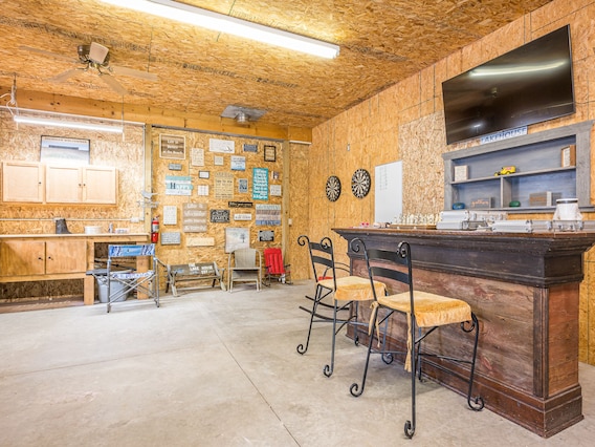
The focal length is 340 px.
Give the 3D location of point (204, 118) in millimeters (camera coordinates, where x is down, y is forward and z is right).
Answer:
(-2030, 6519, -1785)

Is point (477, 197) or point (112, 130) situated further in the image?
point (112, 130)

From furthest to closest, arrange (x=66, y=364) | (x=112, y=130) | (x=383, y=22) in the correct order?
(x=112, y=130) > (x=383, y=22) > (x=66, y=364)

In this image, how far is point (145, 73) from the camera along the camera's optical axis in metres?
4.10

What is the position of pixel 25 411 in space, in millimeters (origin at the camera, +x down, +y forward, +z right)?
(1204, 2181, -1740)

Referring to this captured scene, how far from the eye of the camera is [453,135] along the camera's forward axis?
4.07 metres

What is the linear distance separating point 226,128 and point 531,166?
5194 mm

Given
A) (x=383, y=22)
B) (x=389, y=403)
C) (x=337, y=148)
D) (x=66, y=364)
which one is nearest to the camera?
(x=389, y=403)

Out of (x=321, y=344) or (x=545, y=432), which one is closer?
(x=545, y=432)

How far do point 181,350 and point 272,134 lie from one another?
4983 millimetres

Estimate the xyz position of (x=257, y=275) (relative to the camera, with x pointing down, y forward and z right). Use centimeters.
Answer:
(96, 628, -75)

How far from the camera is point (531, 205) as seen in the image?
3.29 m

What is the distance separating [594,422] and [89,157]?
6.96 meters

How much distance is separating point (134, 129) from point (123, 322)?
3593mm

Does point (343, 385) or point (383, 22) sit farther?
point (383, 22)

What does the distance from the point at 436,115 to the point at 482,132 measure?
83 centimetres

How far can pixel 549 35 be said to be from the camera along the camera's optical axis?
3066 mm

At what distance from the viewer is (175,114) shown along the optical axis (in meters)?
6.32

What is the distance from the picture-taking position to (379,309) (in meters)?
3.12

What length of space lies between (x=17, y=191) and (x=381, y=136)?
5.73 m

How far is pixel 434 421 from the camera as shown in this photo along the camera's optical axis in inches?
79.6

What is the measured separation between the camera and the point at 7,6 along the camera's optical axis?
3321 millimetres

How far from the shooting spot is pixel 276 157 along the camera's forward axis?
7.20m
